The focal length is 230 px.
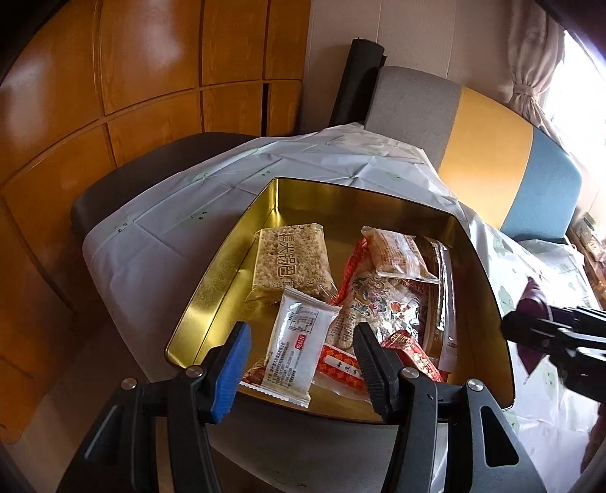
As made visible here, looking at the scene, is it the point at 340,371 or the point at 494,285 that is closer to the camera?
the point at 340,371

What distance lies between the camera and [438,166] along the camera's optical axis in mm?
792

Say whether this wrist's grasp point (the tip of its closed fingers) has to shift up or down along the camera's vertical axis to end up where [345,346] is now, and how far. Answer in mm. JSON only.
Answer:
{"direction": "down", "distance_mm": 32}

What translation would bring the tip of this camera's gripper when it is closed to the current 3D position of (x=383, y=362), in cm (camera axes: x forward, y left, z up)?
(-4.9, -3.2, -0.3)

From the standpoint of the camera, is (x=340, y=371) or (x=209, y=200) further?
(x=209, y=200)

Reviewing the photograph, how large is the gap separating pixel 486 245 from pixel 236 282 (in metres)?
0.40

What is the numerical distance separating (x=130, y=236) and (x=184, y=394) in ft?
1.06

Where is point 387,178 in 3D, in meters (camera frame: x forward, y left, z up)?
(0.452, -0.186, 0.186)

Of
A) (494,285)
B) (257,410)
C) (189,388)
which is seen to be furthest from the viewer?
(494,285)

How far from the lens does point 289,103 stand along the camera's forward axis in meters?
1.10

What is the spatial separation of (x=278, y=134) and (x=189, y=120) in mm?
611

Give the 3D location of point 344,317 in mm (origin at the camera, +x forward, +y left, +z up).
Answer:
(196, -37, -45)

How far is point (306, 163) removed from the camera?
465 millimetres

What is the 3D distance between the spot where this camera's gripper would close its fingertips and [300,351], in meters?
0.04

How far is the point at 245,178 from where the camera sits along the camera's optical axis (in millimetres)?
409

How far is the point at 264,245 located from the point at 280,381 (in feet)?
0.48

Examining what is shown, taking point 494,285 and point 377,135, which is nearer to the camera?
point 494,285

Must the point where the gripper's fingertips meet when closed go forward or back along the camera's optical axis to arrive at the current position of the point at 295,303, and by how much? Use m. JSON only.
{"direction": "forward", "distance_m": 0.065}

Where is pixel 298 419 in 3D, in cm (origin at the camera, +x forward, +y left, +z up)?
(15.3, 0.2, -12.0)

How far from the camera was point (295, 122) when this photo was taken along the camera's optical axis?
1.24 meters

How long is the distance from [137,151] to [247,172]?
0.48 m

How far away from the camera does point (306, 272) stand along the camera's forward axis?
21.7 cm

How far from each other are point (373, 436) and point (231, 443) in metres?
0.11

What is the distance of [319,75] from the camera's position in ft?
3.39

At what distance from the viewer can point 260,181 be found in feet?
1.32

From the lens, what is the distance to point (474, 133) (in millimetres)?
636

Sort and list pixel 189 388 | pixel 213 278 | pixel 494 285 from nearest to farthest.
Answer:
pixel 189 388 < pixel 213 278 < pixel 494 285
